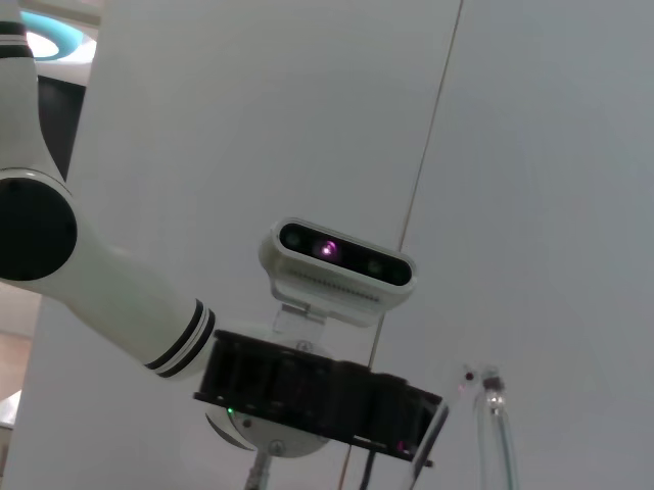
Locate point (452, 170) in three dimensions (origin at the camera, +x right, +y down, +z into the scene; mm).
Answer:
(137, -87, 717)

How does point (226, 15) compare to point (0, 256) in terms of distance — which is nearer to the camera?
point (0, 256)

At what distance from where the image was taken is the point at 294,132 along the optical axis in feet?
2.348

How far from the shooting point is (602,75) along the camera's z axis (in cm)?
72.2

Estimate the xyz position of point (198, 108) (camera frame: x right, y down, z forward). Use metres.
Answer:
(-0.155, -0.158, 0.714)

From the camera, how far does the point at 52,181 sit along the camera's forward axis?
0.371 meters

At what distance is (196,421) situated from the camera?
71.4 cm

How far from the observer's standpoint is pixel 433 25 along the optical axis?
716 mm

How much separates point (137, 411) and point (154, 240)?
0.197m

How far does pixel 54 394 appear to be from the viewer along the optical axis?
71.3 centimetres

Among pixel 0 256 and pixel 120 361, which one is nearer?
pixel 0 256

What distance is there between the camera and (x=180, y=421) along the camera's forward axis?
0.714 metres

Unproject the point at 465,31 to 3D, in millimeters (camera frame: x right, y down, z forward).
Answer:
(152, -248, 718)

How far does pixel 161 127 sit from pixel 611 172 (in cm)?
52.1

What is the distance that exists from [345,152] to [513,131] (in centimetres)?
19.5

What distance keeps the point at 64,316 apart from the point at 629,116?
69.0 centimetres

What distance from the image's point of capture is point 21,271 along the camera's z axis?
35.4 centimetres

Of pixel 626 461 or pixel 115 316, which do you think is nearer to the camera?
pixel 115 316

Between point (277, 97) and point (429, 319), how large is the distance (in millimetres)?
311

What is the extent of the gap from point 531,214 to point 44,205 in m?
0.536

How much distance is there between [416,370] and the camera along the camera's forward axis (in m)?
0.715
